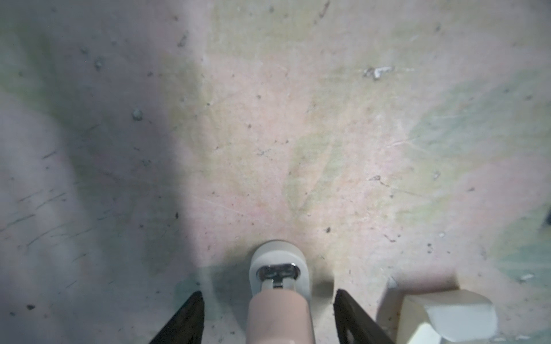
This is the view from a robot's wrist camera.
**For this image, determine the depth of the stapler @ (280,315). I need it in mm.**
70

**How far away does the table @ (268,119) sit from the point where this was shot in mm?**
74

**Tell me the distance from the camera to pixel (377,96). I need it in mm.**
70

**How far from the camera would you say pixel (308,173) is in mm?**
80

